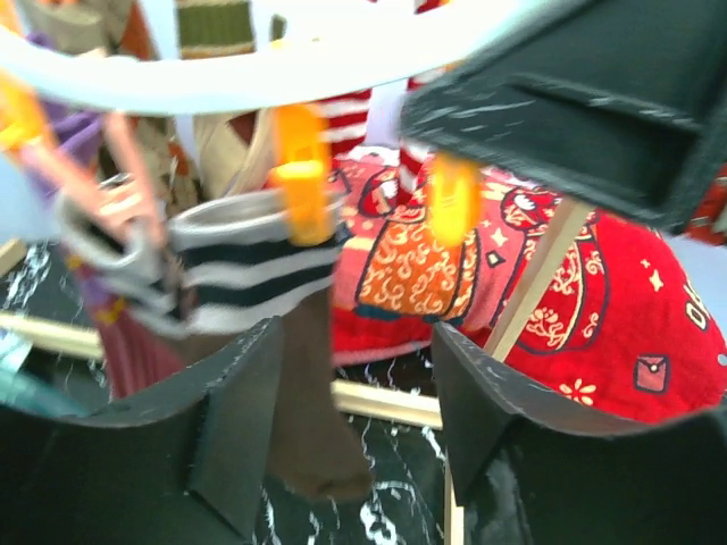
Seen from the camera, the black-striped brown sock at column 244, row 274 lies at a depth of 17.7 cm.
Of the point at column 701, row 257 and the point at column 445, row 363, the shallower in depth is the point at column 445, row 363.
Looking at the point at column 150, row 237 and the point at column 449, row 491, what sits nearer the lens is the point at column 150, row 237.
The direct distance between the point at column 686, row 336 and the black-striped brown sock at column 244, row 274 works out to 54.4 cm.
